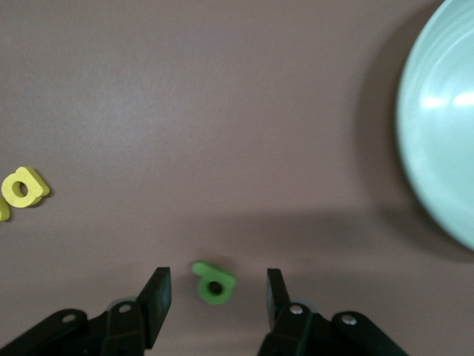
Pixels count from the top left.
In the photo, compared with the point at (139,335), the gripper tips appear higher.
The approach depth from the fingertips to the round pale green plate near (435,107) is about 4.3 cm.
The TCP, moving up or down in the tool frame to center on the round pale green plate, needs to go 10.5 cm up.
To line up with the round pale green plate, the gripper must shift right.
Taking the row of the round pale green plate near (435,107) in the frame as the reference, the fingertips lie below it.
